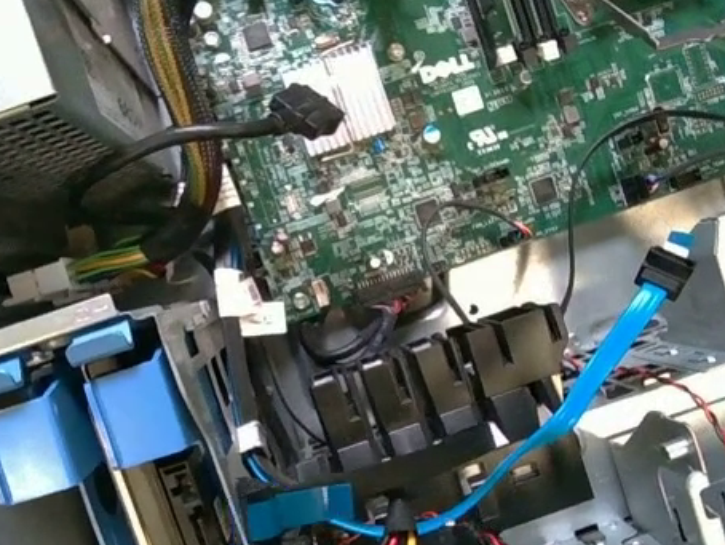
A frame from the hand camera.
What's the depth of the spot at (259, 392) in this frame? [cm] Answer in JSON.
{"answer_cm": 26.3}

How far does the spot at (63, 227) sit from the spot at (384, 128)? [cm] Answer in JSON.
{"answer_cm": 15.3}

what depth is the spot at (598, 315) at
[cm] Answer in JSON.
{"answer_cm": 33.1}

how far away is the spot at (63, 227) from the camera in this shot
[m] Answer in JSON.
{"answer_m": 0.271}

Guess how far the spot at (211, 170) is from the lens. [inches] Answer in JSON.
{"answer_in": 9.1}

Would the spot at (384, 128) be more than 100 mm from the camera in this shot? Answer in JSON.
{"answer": true}

